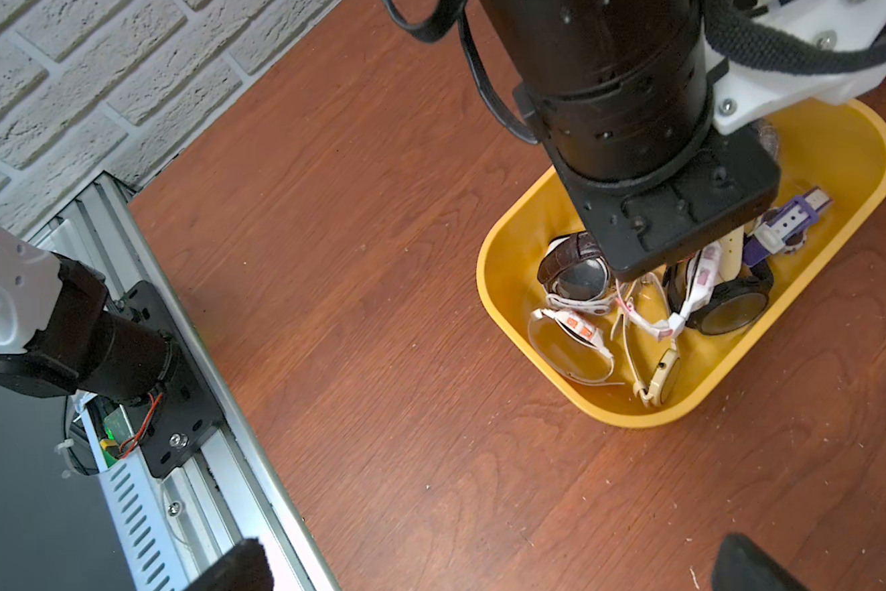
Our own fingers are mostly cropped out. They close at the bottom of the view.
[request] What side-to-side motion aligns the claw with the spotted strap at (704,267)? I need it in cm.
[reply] right by 12.3 cm
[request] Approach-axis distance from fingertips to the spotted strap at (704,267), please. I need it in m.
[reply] around 0.194 m
